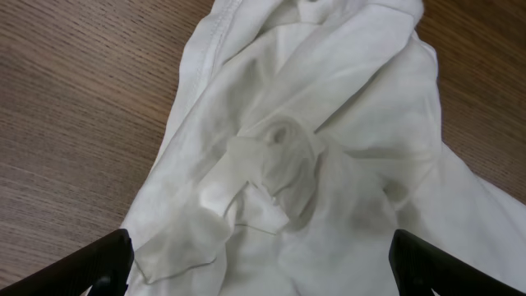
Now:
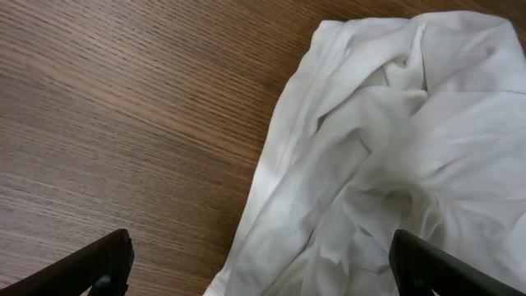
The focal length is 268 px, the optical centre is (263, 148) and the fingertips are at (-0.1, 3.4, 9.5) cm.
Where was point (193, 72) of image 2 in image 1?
[175, 63]
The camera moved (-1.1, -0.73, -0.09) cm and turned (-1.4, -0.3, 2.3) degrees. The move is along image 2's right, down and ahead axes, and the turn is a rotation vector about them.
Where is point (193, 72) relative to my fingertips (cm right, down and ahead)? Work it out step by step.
Same point in image 1: (175, 63)
Lens distortion: small
With the camera's turn undone = (175, 63) rotated by (1.4, 0.3, -2.3) degrees = (172, 60)
Parallax in x = 172 - 193 = -21 px
Pixels from centre = 172 - 263 = -91 px
Depth = (focal length · move right - pixels from centre · move ahead) / parallax = (268 · (-1.1) - (-91) · (-0.09)) / (-21) = (-294.8 - 8.19) / (-21) = -302.99 / (-21) = 14.4 cm
Right of the camera = (x - centre x) · depth / focal length = (193 - 263) · 14.4 / 268 = -3.8 cm
Down from the camera = (y - centre y) · depth / focal length = (72 - 148) · 14.4 / 268 = -4.1 cm
From the fingertips = (right, down, depth) - fingertips = (-3.8, -4.1, 14.4) - (-0.1, 3.4, 9.5) = (-3.7, -7.5, 4.9) cm
Would the fingertips close on that exact spot? no
